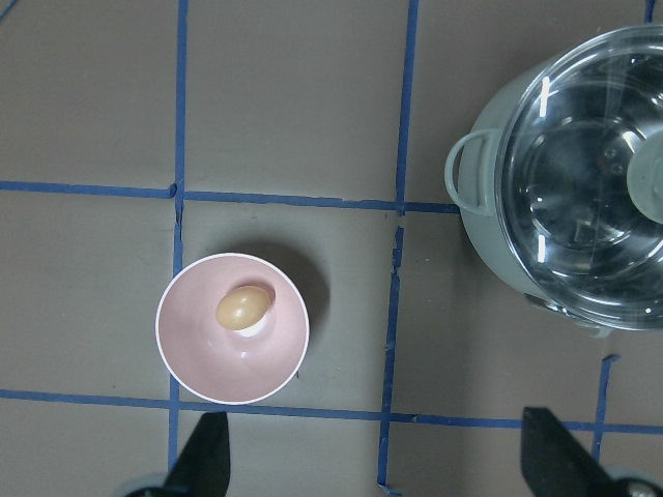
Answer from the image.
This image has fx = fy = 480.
1. Depth of point (178,186) from the viewer in cm? No need to be exact.
Roughly 52 centimetres
2. Taking 90 centimetres as the threshold, is point (27,259) beyond it from the camera?
No
3. hey which is further back, point (636,42) or point (179,184)
Point (179,184)
